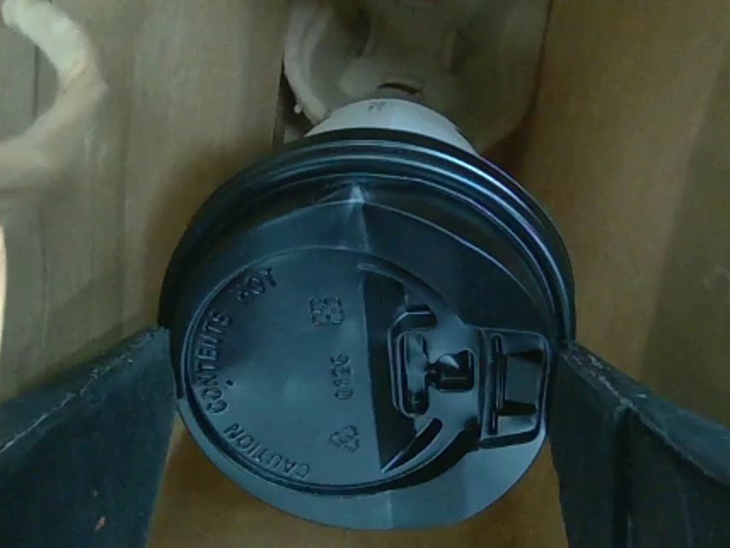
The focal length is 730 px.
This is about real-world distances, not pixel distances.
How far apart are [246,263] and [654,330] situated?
88 mm

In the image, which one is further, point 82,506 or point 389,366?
point 389,366

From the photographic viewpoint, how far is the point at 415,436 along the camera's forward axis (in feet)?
0.479

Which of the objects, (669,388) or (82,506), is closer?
(82,506)

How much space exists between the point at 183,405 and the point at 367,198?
0.058 m

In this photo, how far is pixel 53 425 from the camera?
0.314 feet

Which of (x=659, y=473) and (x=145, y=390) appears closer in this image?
(x=659, y=473)

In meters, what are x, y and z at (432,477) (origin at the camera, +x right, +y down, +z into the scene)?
(0.014, 0.041, 0.149)

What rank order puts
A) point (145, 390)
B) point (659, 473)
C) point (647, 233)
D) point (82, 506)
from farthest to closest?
point (647, 233)
point (145, 390)
point (82, 506)
point (659, 473)

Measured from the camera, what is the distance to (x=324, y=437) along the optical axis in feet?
0.491

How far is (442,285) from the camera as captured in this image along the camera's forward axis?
0.133 meters

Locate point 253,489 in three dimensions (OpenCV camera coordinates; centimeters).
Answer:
(-2.3, 4.5, 15.6)

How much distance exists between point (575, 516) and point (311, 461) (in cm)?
5.7

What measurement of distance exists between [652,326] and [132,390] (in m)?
0.107

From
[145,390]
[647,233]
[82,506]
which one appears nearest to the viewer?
[82,506]

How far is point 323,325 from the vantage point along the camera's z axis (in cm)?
14.0

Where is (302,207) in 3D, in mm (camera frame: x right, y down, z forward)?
(-11, -12, 130)

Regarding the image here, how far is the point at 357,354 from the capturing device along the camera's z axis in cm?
14.2

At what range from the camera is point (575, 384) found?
0.381ft

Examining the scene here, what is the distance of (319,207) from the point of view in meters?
0.129

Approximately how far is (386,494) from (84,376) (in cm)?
6.7

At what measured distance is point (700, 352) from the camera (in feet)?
0.450
